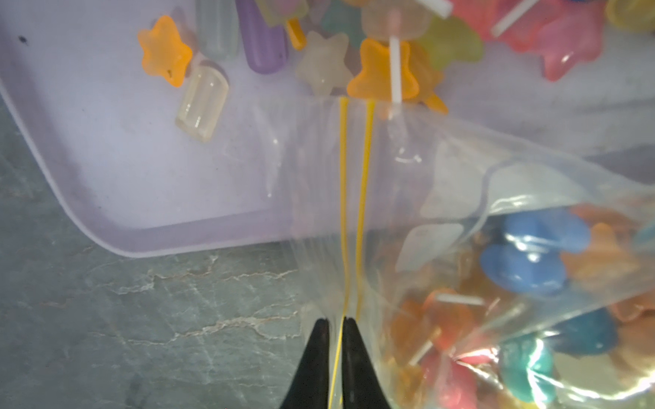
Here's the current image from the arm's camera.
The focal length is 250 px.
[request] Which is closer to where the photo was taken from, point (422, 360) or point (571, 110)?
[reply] point (571, 110)
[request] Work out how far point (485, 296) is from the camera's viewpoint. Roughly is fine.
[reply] about 4 inches
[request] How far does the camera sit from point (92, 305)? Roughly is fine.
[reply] about 7 inches
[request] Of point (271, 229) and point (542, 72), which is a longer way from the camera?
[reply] point (271, 229)
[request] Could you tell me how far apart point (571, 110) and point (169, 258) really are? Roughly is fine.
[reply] about 7 inches
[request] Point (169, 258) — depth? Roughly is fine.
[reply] about 6 inches
